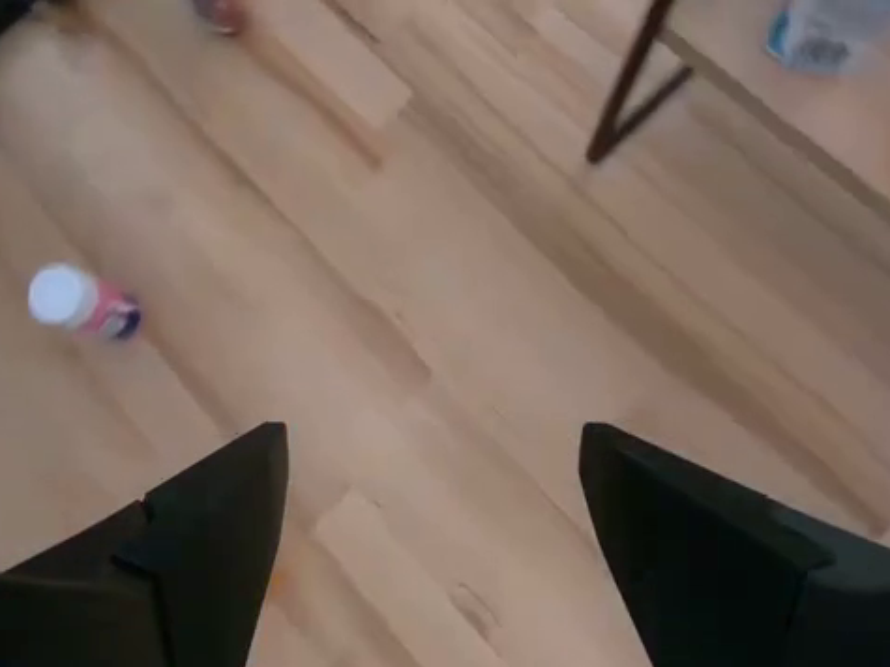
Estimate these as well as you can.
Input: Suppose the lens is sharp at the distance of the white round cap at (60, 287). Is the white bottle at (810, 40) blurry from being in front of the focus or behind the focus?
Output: In front of the focus
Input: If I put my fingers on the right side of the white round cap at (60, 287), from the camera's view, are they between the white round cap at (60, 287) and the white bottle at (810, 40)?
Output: Yes
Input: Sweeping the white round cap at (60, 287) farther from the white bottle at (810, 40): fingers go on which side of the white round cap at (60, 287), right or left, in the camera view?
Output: Right
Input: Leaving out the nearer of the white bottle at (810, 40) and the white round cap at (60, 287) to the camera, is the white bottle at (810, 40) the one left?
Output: No
